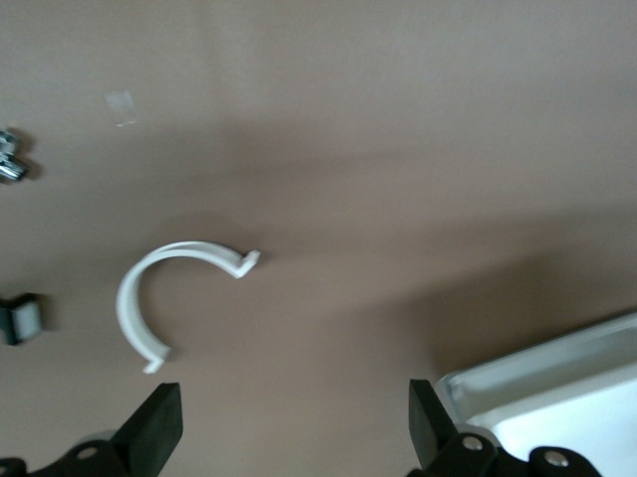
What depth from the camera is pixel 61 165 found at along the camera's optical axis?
383mm

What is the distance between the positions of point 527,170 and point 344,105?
0.20 m

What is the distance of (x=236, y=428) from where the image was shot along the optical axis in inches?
20.30

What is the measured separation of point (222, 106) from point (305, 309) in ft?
0.77

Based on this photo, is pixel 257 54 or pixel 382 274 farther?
pixel 382 274

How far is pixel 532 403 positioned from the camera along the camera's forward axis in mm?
405

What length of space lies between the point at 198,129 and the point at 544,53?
33.3cm

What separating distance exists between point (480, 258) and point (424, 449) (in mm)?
337

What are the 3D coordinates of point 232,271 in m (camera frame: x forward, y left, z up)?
(0.408, 0.094, -0.031)

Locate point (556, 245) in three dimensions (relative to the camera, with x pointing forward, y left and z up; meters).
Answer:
(0.425, -0.261, -0.003)

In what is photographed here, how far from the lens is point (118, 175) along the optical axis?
15.26 inches

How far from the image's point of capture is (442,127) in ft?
1.23

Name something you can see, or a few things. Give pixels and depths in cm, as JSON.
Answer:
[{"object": "white C-shaped clip", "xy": [128, 303], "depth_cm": 42.6}]

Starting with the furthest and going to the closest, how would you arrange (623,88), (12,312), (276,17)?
1. (12,312)
2. (623,88)
3. (276,17)

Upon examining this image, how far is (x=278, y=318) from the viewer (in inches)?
17.84

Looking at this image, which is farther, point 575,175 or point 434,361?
point 434,361

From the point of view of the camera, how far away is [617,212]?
412 mm

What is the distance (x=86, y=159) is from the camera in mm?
381
